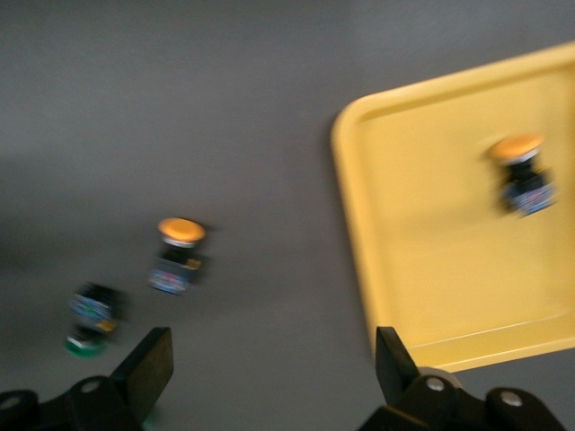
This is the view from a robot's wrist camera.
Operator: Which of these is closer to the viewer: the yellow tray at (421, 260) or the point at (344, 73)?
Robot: The point at (344, 73) is closer to the camera.
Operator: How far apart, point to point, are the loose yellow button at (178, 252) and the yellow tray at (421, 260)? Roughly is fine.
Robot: Roughly 11 inches in a straight line.
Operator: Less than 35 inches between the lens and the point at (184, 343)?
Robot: yes
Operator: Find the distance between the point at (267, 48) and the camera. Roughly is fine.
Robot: The point at (267, 48) sits about 13 inches away.
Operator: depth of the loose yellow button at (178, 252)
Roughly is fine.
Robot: 15 inches from the camera.
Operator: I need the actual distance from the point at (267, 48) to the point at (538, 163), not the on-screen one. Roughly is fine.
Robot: About 12 inches apart.
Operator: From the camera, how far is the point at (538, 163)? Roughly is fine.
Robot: The camera is 14 inches from the point at (538, 163).
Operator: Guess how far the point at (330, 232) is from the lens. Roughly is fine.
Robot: 15 inches or so.
